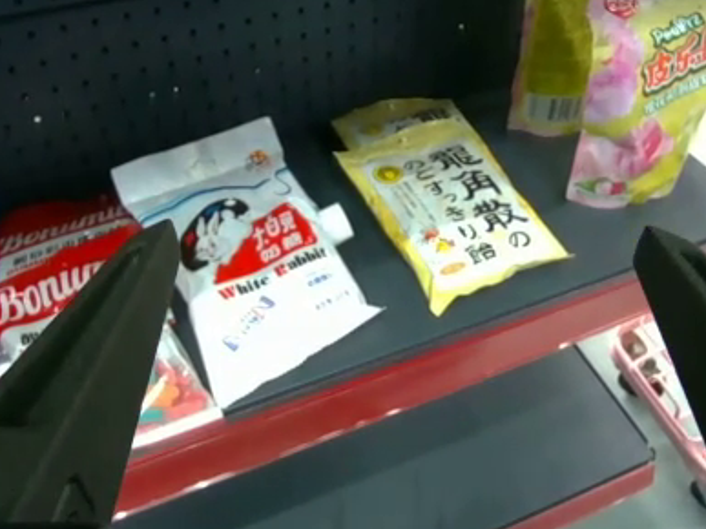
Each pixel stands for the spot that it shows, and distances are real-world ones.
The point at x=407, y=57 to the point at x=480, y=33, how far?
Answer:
About 83 millimeters
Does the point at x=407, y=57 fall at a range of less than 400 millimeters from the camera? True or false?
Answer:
False
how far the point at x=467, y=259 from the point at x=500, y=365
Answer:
About 92 millimeters
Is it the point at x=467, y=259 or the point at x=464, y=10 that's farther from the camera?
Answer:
The point at x=464, y=10
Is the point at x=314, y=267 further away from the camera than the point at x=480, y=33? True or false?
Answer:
False
